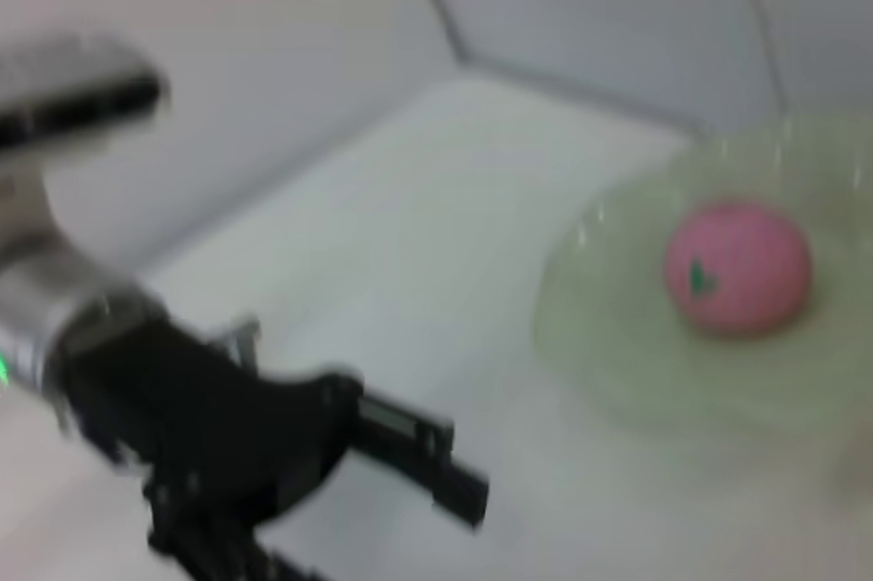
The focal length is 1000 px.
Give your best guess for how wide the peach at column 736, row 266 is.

6.7 cm, roughly.

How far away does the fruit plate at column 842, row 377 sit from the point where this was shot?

The depth is 44.2 cm.

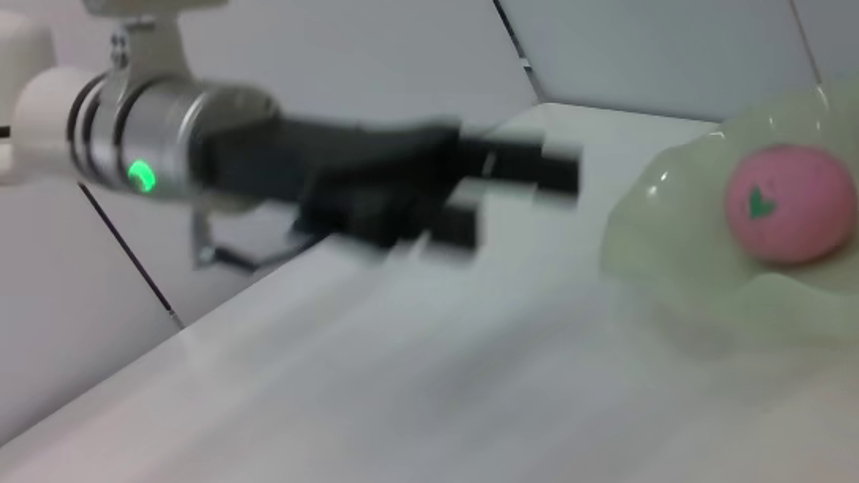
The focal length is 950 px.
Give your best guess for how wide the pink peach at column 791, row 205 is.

6.6 cm, roughly.

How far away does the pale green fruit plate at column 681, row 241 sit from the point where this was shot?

The depth is 53.5 cm.

